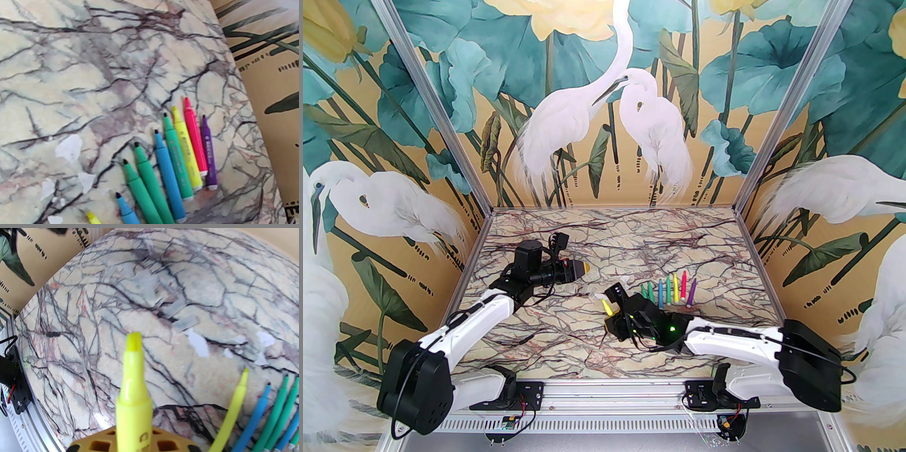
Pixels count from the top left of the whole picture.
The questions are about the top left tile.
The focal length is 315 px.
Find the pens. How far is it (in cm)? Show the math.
Pixel: (168, 183)
Endpoints: (155, 131), (180, 219)
Size in pixels = sqrt((180 - 155)^2 + (219 - 131)^2) = 91 px
Real size: about 11.6 cm
Depth = focal length * real size / size in pixels = 315 * 11.6 / 91 = 40.2 cm
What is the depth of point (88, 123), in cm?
32.7
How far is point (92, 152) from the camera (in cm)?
31.9
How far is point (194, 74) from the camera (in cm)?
53.7
